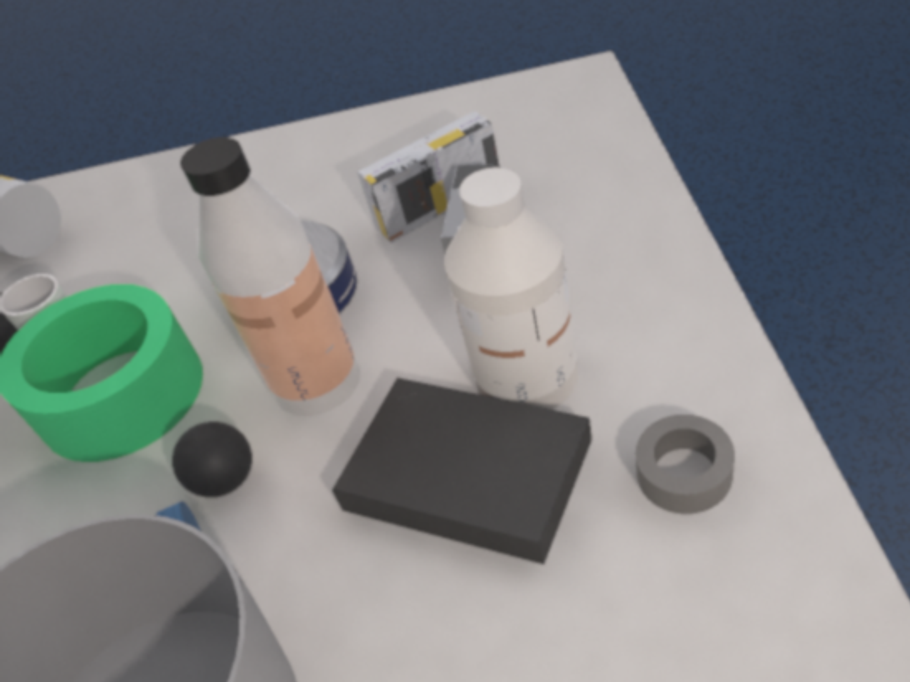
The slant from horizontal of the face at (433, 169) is 90°.
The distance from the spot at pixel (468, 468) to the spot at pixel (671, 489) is 4.2 in.
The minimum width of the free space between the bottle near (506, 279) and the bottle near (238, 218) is 2.9 in.
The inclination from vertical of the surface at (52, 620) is 4°.
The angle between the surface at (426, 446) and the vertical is 90°.
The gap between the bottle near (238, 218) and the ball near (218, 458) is 1.3 in.
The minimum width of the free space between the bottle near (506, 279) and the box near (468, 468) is 0.2 in.
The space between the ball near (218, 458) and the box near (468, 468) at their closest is 2.2 in.
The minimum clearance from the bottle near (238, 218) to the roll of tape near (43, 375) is 1.9 in.
